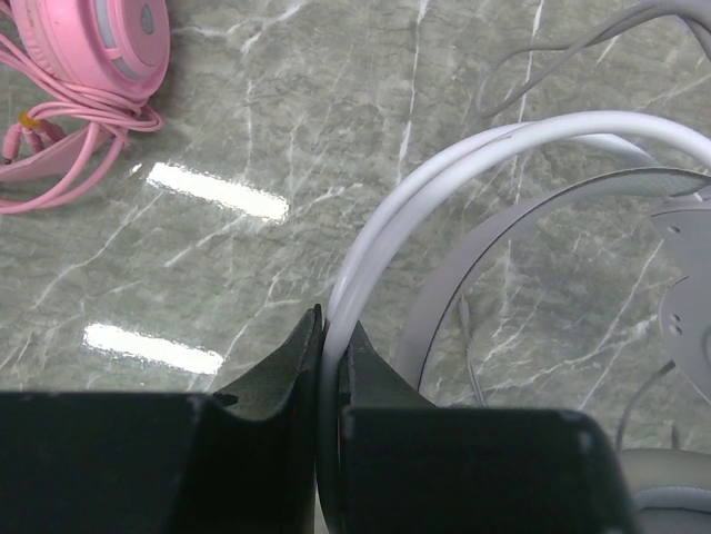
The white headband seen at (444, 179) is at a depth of 12.0 centimetres.
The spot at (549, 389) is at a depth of 40.1 centimetres.
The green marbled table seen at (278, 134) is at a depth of 34.6 centimetres.
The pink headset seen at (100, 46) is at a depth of 24.6 centimetres.
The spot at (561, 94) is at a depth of 37.7 centimetres.
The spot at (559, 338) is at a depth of 39.8 centimetres.
